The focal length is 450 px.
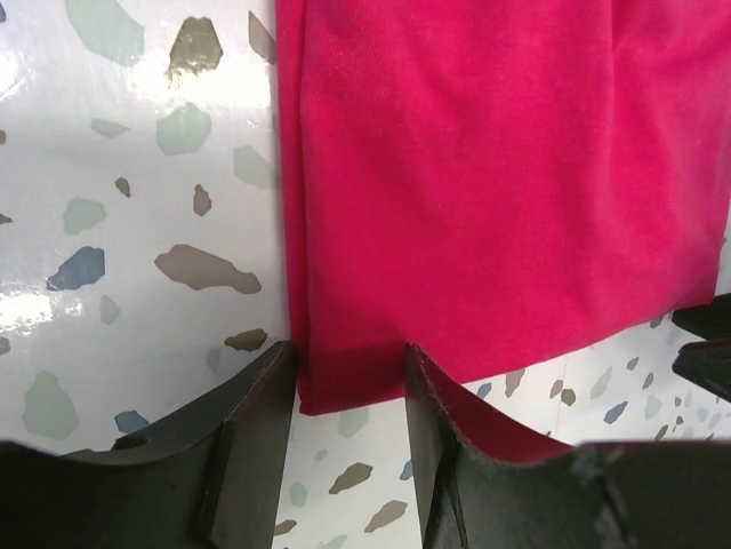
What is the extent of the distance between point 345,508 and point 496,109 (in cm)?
16.3

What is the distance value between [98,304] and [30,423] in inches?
1.50

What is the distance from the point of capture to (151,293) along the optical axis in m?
0.128

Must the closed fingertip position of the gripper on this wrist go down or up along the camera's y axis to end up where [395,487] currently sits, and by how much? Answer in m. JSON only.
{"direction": "down", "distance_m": 0.066}

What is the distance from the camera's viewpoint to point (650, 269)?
7.52 inches

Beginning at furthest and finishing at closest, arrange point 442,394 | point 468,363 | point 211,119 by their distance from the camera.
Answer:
point 468,363 → point 211,119 → point 442,394

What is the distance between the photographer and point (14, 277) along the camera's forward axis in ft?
0.368

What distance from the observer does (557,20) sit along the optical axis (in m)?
0.148

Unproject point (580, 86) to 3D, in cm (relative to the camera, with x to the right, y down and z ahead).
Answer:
(7.4, -6.8, 15.7)

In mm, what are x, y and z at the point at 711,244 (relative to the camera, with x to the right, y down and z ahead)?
(168, -17, 219)

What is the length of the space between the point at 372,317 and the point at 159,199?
0.074 meters

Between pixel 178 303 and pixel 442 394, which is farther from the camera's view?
pixel 178 303

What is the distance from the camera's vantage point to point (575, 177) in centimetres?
16.6

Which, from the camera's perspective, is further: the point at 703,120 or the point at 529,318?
the point at 703,120

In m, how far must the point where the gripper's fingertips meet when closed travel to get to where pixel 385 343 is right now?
0.014

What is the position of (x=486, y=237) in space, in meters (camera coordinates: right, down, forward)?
(0.041, -0.015, 0.161)

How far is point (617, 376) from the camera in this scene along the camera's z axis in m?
0.246

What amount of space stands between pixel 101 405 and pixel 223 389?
55mm

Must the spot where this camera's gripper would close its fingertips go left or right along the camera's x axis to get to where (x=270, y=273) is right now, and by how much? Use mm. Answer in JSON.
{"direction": "left", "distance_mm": 25}

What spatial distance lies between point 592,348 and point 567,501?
0.711ft

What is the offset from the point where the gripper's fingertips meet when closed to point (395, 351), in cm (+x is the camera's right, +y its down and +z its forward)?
(1.6, 0.1, 0.9)

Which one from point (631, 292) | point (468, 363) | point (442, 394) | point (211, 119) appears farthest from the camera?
point (631, 292)

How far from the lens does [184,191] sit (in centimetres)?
12.5

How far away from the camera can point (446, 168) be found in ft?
0.483

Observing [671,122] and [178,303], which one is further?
[671,122]

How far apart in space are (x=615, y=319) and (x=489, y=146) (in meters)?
0.098

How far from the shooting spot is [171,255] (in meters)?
0.127
